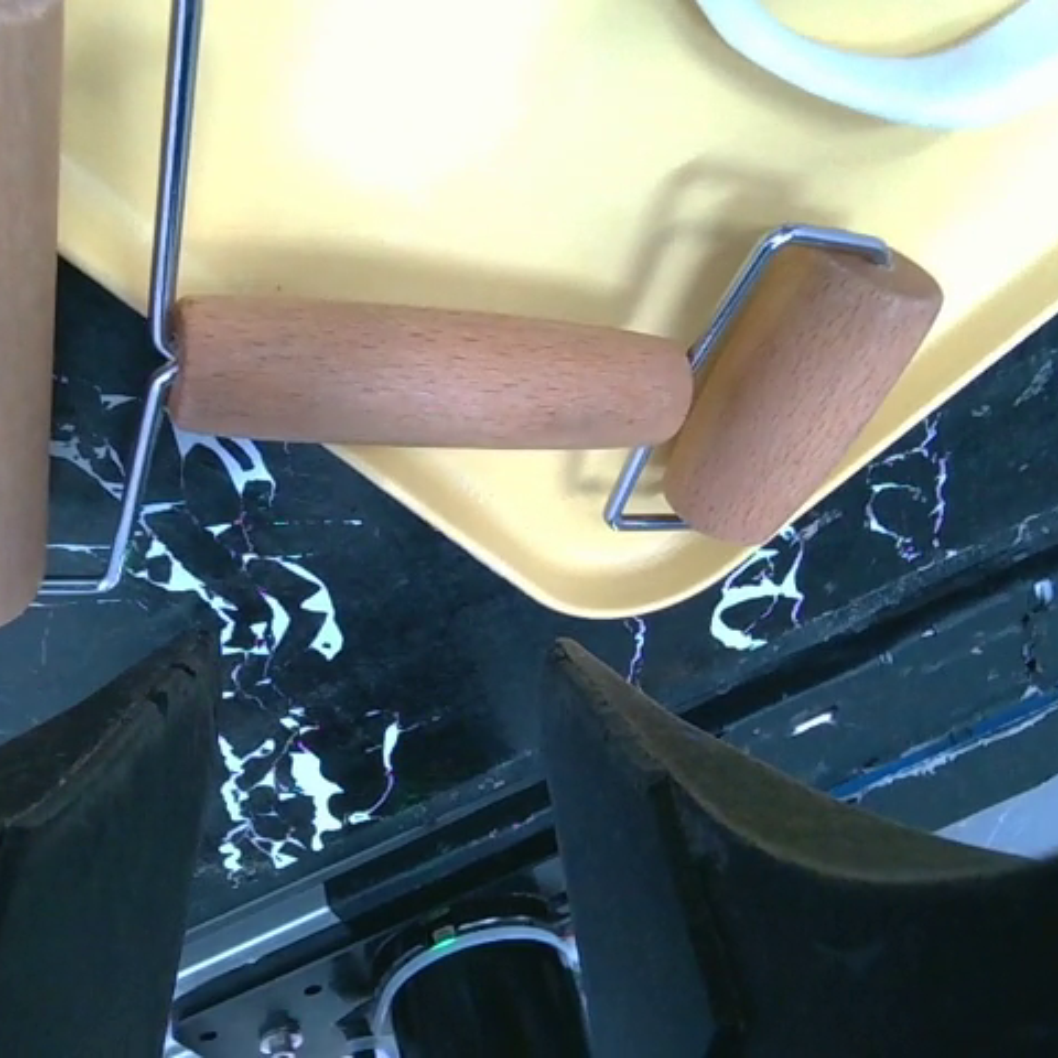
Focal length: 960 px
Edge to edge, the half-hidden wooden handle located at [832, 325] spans 2.9 cm.
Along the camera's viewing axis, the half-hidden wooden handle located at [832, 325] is 16.4 cm out.
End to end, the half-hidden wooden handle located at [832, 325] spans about 6.0 cm.
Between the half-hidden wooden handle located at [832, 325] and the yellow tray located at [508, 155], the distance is 6.3 cm.
